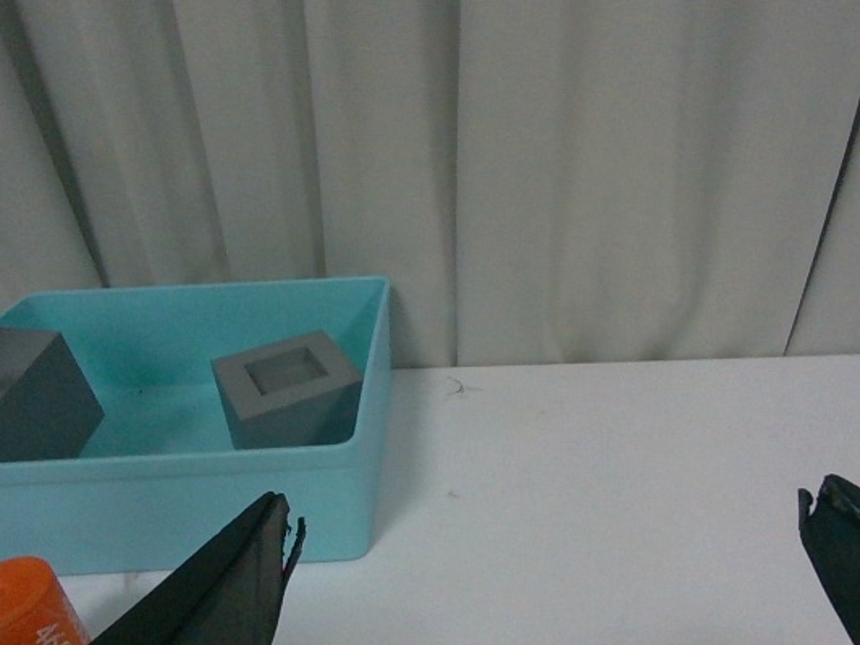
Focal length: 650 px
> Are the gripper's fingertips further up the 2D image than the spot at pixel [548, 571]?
yes
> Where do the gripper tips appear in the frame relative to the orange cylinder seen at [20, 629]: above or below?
above
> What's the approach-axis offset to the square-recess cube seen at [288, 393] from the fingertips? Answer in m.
0.296 meters
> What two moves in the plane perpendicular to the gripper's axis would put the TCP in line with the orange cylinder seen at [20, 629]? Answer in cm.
22.1 centimeters to the left and 19.4 centimeters down
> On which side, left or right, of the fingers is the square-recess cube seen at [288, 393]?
left
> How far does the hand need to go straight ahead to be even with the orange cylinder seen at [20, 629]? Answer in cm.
11.8 centimeters
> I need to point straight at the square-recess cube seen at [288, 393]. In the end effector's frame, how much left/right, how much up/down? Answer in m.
0.136 meters to the left and 0.178 meters down
